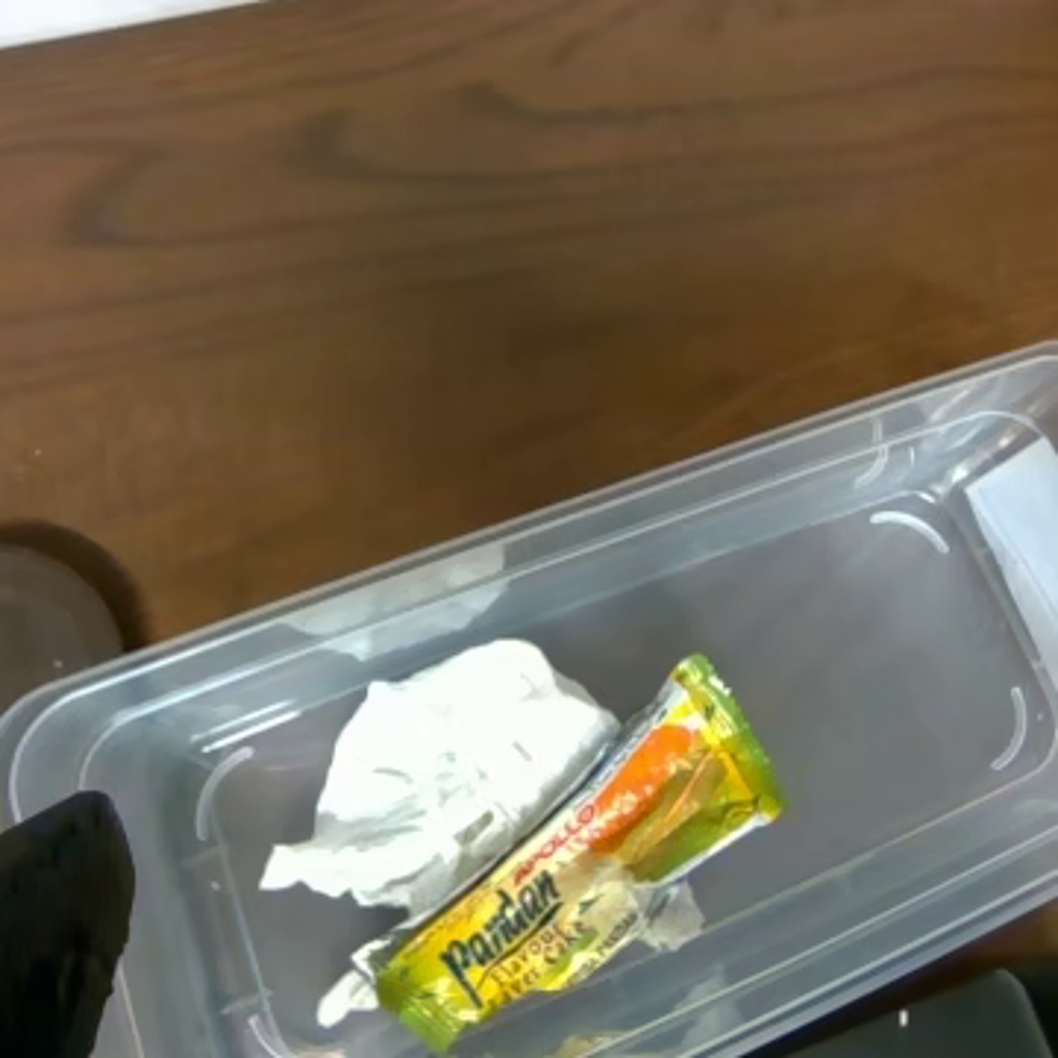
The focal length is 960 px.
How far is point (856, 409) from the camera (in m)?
0.267
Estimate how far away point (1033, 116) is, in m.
0.428
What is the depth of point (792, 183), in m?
0.404
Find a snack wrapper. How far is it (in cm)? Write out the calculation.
Pixel: (677, 794)
Edge pixels: (540, 827), (643, 928)
Span in pixels = sqrt((643 - 540)^2 + (928 - 827)^2) = 144 px
Physical span ≈ 4.3 cm
Depth = focal length * physical span / span in pixels = 960 * 4.3 / 144 = 28.7 cm
